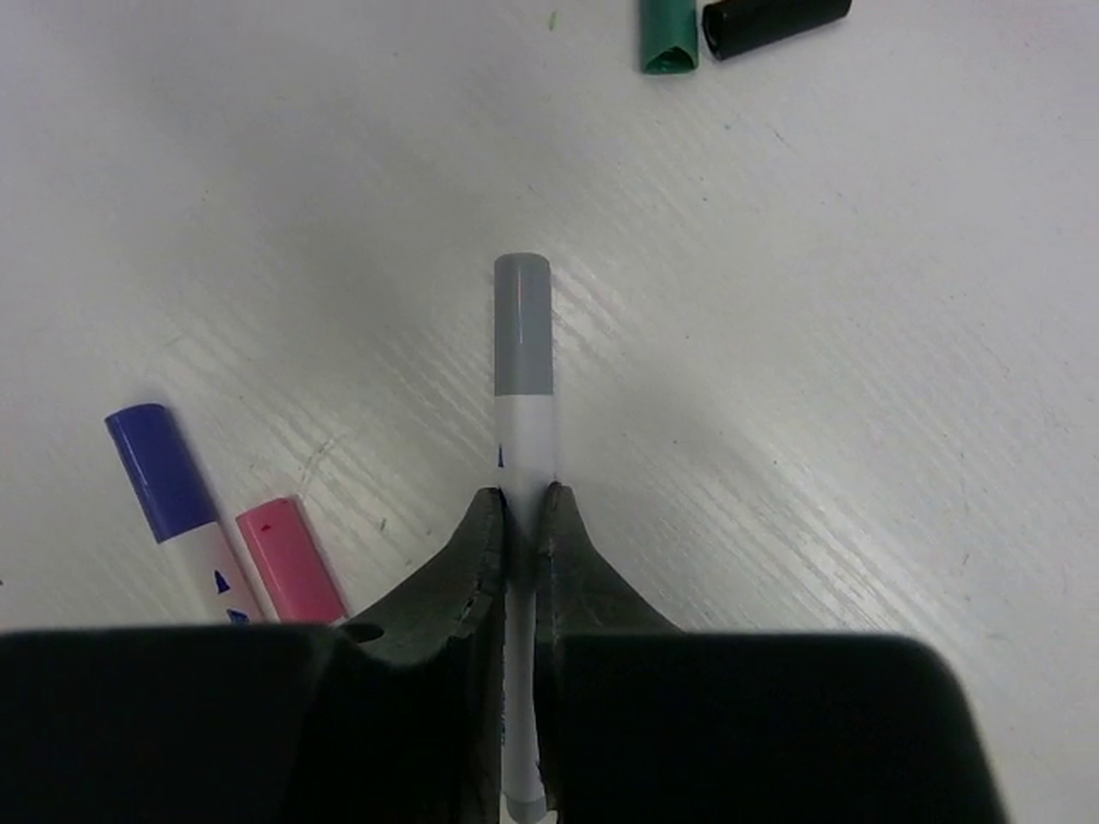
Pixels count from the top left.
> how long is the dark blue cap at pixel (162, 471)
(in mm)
~30 millimeters
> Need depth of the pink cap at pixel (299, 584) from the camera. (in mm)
~147 millimeters
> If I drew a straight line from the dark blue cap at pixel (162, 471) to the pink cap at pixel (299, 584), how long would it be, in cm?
~3.9 centimeters
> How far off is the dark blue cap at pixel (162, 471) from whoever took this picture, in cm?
~14.7 centimeters
